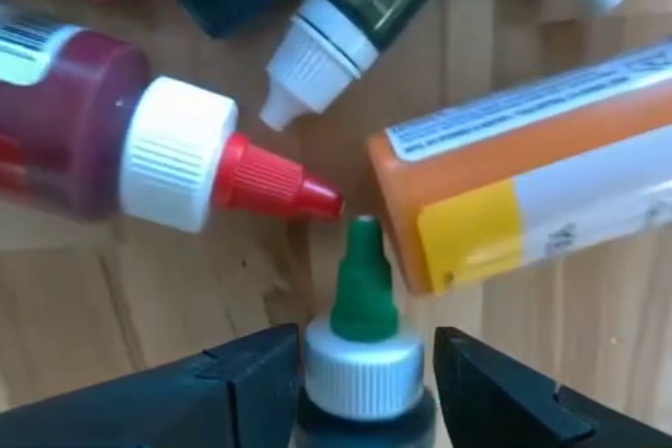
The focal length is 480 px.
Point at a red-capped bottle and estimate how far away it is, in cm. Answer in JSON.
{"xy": [9, 101], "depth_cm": 7.7}
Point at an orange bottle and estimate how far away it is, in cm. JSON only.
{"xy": [599, 152], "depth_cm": 8.0}
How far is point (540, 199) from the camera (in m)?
0.08
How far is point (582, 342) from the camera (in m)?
0.13
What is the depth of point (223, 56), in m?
0.10
